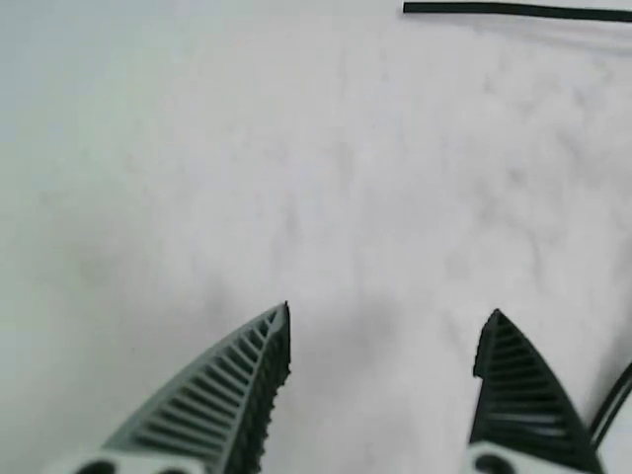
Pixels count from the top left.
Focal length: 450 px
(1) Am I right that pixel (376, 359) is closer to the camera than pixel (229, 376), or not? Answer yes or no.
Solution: No
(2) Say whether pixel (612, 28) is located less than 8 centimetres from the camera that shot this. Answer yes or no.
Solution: No
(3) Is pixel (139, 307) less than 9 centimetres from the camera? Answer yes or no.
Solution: No
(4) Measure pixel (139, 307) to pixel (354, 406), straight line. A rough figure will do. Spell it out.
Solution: Eight centimetres
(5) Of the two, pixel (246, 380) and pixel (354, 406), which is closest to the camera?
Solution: Pixel (246, 380)
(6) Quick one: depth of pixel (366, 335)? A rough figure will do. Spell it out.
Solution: Fourteen centimetres
